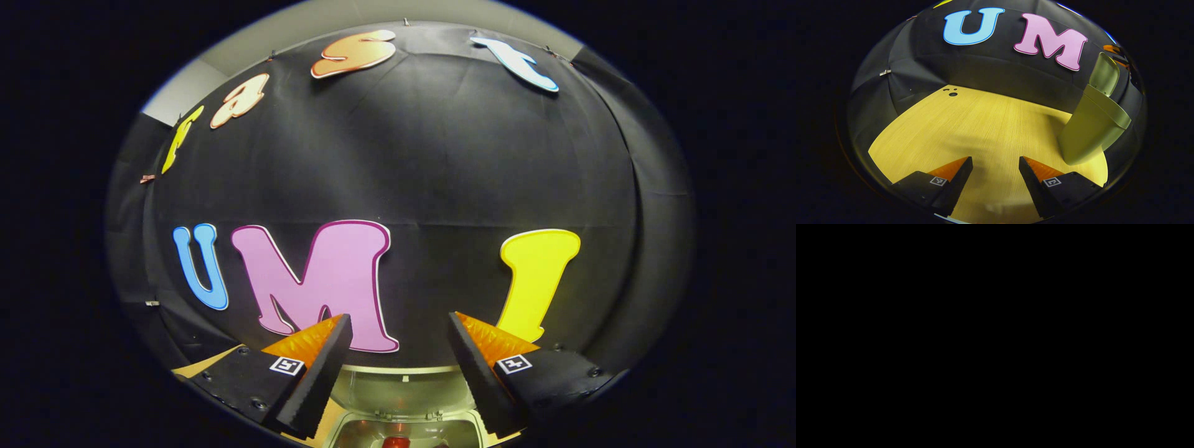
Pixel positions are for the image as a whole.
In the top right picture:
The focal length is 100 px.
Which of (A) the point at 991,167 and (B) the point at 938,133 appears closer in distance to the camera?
(A) the point at 991,167

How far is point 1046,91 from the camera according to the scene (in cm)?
49.6

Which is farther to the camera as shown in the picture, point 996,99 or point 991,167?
point 996,99

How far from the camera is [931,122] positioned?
35.1cm

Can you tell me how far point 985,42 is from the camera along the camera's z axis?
36.5 centimetres

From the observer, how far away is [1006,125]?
0.420 meters

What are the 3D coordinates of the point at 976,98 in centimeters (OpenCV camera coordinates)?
(-10.3, -10.6, 55.9)

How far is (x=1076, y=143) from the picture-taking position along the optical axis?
232 millimetres

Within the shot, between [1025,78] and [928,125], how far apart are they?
0.525 meters

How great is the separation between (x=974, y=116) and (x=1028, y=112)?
0.964 feet

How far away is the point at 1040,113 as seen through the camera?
0.542m

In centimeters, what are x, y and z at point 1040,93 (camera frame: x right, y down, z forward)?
(26.3, -14.4, 51.4)

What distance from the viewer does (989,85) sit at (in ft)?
1.882

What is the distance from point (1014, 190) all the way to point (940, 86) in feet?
2.608

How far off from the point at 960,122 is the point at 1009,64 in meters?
0.391

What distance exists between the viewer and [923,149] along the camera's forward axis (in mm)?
245

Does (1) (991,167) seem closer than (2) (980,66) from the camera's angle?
Yes
